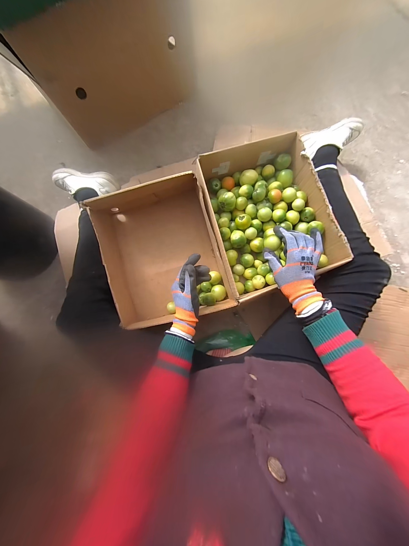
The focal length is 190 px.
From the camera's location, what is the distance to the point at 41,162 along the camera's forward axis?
2.269ft

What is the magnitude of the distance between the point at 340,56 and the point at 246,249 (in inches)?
29.45

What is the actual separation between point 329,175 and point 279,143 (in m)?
0.162

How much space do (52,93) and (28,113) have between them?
37.2 cm

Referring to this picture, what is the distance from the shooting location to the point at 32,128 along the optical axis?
0.760m

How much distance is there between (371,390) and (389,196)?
69.2cm

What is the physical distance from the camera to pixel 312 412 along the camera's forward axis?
241mm

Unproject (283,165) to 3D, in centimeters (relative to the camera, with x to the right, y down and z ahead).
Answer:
(21.4, -29.1, 52.6)

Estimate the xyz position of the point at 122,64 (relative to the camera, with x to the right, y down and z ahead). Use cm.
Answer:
(-25.5, -64.4, 60.3)

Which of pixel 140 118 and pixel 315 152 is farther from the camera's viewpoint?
pixel 140 118

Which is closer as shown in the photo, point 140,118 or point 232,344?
point 232,344

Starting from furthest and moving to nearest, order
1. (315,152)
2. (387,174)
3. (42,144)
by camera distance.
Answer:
(42,144), (387,174), (315,152)

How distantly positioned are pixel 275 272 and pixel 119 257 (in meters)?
0.410

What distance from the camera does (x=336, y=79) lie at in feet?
2.206

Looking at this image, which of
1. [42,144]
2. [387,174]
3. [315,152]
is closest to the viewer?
[315,152]

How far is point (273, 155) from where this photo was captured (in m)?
0.537

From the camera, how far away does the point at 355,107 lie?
727 mm

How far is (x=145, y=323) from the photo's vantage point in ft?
1.467

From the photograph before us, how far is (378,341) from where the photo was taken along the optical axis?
1.791 ft

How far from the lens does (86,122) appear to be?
2.140ft

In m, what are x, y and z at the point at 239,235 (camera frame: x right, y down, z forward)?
(0.088, -0.095, 0.490)

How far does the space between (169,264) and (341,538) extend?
52.1 cm

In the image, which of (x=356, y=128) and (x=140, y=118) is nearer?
(x=356, y=128)
